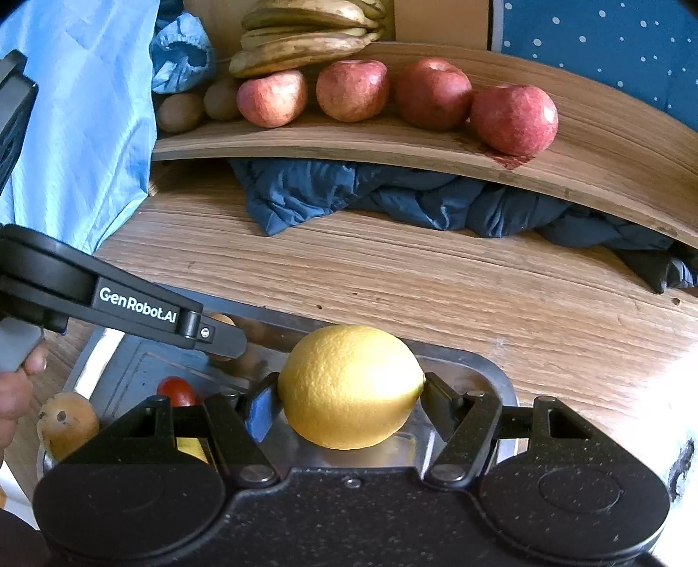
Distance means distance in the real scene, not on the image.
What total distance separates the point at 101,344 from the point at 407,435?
0.782ft

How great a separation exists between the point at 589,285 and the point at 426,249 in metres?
0.142

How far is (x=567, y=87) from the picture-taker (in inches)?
7.75

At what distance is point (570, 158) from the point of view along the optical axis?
209 millimetres

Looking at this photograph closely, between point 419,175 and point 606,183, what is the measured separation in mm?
157

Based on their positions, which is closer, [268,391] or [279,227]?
[268,391]

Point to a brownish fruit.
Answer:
(67, 421)

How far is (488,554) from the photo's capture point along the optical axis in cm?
3.5

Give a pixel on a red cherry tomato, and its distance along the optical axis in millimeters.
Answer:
(176, 391), 175 millimeters

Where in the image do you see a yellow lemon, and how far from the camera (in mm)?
(351, 385), 113 mm

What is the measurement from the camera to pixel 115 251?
0.970 feet

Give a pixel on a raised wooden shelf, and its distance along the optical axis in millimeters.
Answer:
(349, 144), 234 millimeters

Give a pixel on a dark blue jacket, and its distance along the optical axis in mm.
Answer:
(371, 196), 269 mm

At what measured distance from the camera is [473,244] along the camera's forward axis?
250 mm

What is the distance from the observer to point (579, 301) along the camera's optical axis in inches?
8.18

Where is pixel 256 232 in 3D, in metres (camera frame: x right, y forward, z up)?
(-0.087, 0.281, 0.063)

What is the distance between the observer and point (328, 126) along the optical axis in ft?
0.851

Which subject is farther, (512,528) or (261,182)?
(261,182)

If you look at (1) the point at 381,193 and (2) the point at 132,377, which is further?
(1) the point at 381,193

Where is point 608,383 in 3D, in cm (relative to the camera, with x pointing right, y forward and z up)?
(17.5, 16.8, -5.5)

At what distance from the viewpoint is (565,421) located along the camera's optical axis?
0.241 ft

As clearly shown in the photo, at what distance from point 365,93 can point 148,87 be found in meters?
0.241

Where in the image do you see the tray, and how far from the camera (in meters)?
(484, 371), 0.173 meters
